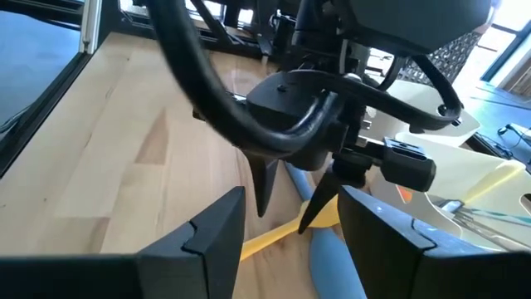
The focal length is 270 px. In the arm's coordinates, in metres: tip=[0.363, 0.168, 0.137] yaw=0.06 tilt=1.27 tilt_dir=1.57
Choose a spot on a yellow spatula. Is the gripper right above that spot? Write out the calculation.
Yellow spatula: pixel (327, 219)
Spot straight below the gripper: below the image
Offset right in the image: about 0.077 m
Offset up in the image: about 0.102 m
Image right, in the arm's axes = (cos(yaw), sin(yaw)) = (cos(0.06), sin(0.06)) = (0.998, 0.060)
Image up, in the arm's axes = (-sin(yaw), cos(yaw)) = (-0.060, 0.998)
Move = offset right * image right + offset up * image up = 0.077 * (0.998, 0.060) + 0.102 * (-0.060, 0.998) = (0.071, 0.106) m
Target = tip + move = (0.363, 0.168) + (0.071, 0.106) = (0.434, 0.274) m
Distance to move = sqrt(0.071^2 + 0.106^2) = 0.128 m
Lined up (within 0.02 m)? 0.128 >= 0.02, so no
